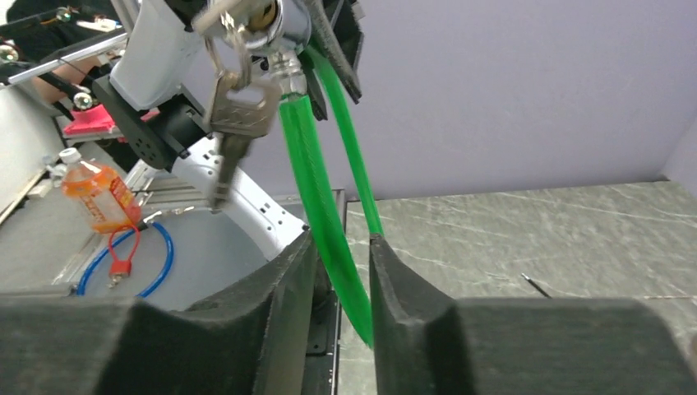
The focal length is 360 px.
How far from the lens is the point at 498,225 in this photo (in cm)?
70.5

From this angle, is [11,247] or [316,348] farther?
[11,247]

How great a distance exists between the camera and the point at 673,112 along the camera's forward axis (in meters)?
0.701

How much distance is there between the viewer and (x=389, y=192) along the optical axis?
835 mm

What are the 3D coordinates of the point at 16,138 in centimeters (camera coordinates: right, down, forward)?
(-228.8, -38.6, 238.3)

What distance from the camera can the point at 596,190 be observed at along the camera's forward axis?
0.754 m

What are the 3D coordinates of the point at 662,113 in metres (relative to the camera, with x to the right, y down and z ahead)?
(0.612, -0.163, 0.703)

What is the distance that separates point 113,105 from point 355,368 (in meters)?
0.470

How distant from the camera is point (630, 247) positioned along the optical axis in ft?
2.072

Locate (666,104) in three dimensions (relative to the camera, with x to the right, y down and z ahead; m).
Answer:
(0.609, -0.179, 0.690)

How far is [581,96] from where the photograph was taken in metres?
0.682

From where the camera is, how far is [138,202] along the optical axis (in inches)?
34.99

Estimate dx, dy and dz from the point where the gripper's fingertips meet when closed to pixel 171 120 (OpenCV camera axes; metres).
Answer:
(-0.231, -0.116, 0.308)

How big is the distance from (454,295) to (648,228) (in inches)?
15.86

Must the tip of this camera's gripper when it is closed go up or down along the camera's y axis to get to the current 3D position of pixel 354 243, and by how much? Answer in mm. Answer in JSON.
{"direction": "down", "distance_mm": 75}

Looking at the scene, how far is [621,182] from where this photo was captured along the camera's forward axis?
2.643ft

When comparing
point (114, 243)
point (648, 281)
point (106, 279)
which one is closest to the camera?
point (648, 281)

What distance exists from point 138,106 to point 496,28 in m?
0.565

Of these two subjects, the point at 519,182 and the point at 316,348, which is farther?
the point at 519,182

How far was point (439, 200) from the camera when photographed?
782 millimetres

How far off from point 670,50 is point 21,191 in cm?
333.3

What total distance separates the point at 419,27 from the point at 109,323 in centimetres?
66.4

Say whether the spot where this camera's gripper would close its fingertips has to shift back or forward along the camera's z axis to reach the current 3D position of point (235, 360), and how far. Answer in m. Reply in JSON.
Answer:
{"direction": "back", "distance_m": 0.096}

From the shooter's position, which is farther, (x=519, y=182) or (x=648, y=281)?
(x=519, y=182)

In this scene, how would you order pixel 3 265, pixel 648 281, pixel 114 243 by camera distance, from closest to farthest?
pixel 648 281
pixel 114 243
pixel 3 265

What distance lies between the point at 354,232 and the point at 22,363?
705 mm

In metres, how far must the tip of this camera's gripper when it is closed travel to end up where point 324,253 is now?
0.019
